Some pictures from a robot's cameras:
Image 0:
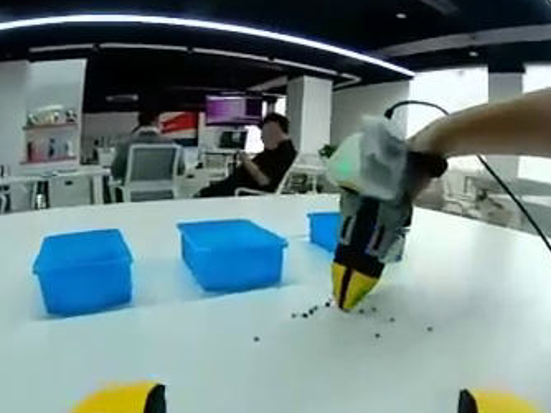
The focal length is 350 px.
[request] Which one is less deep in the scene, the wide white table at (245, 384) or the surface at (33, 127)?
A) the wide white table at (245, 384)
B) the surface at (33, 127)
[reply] A
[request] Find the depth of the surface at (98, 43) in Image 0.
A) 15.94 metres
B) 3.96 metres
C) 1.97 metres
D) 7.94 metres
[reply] B
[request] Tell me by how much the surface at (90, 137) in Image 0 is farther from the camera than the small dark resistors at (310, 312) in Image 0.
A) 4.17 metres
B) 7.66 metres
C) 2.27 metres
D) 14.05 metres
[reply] A
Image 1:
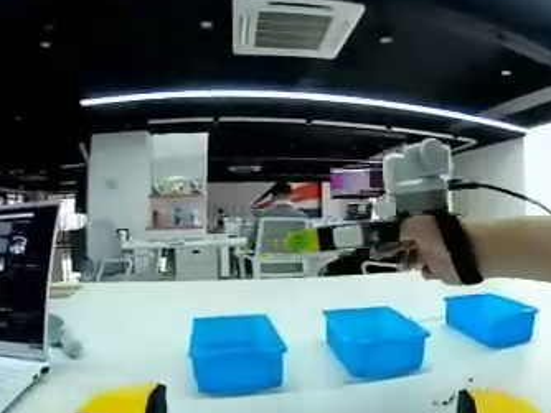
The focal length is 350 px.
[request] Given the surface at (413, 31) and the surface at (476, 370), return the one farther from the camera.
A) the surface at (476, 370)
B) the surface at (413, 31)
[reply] B
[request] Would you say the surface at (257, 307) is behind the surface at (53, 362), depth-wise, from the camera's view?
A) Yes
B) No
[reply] A
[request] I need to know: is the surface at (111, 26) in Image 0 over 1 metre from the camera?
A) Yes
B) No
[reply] A
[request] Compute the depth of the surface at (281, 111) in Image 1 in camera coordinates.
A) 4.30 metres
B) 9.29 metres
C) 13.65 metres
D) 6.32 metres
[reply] A
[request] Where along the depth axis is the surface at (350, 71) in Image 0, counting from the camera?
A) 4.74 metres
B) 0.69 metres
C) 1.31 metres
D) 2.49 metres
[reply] A
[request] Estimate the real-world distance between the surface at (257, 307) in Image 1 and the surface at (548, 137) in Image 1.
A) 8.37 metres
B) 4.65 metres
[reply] B
